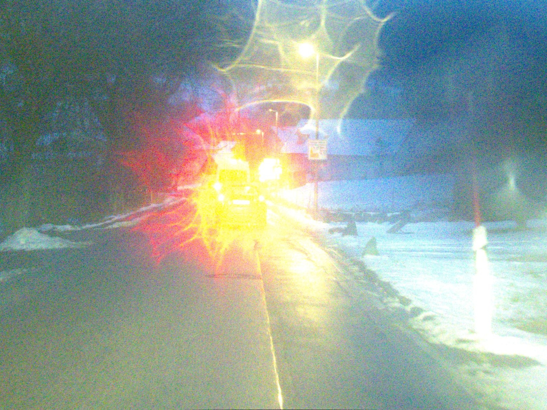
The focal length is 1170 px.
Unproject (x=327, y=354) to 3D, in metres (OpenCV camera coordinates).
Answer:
(0.49, 1.36, 10.75)

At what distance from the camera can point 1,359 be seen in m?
10.7

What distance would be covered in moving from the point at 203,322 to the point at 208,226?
2393 cm

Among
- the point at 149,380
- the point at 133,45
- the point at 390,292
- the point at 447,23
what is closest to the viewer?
the point at 149,380

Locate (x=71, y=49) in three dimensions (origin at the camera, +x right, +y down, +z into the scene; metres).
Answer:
(-4.41, -3.37, 25.61)

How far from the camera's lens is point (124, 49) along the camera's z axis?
27205 mm

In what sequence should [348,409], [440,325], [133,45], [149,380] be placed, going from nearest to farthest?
[348,409], [149,380], [440,325], [133,45]

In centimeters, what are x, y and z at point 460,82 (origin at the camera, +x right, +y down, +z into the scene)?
(181, -118, 1132)

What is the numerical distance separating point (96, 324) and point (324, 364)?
3.53 meters

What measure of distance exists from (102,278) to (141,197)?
60.7 m

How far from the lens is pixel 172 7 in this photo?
3044cm

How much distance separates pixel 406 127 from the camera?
11.7 meters

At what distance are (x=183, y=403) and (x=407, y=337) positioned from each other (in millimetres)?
4459

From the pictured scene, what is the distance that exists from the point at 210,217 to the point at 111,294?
810 inches

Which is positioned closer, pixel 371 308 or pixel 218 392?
pixel 218 392

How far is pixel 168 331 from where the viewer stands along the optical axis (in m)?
12.1

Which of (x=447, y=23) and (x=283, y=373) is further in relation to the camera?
(x=447, y=23)

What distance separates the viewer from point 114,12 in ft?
102

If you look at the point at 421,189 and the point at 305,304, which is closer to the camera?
the point at 421,189

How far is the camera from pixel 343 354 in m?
10.7

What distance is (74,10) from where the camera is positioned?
29304 millimetres

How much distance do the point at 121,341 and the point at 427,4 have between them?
445 centimetres

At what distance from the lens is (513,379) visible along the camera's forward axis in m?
9.40
